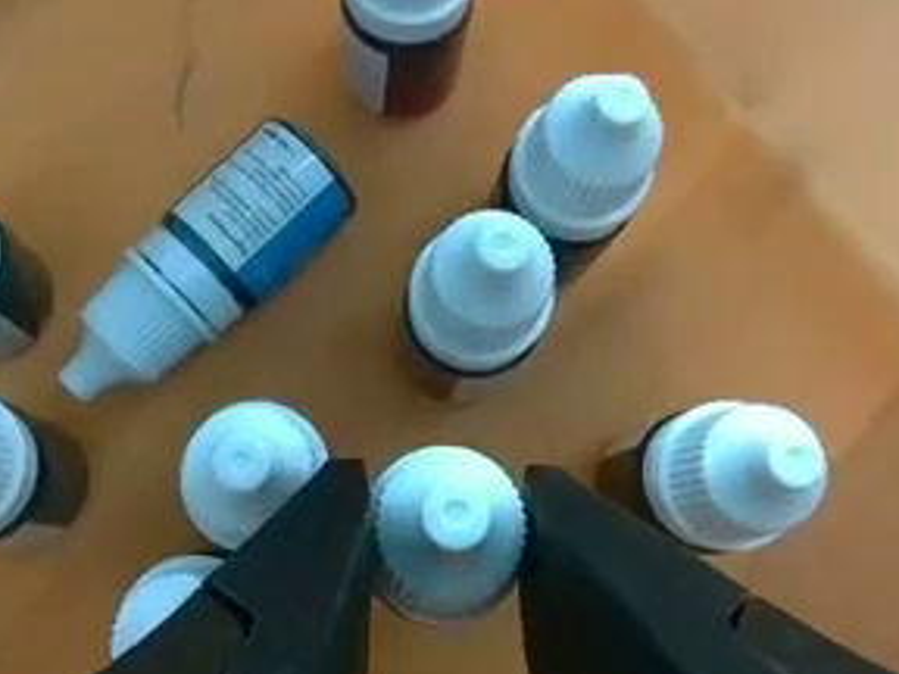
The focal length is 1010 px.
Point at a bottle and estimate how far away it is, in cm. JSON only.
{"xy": [270, 207], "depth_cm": 13.9}
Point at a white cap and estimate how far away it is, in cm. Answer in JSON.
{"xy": [447, 503], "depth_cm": 9.4}
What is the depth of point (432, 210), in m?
0.16
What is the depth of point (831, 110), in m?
0.17
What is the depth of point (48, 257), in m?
0.16
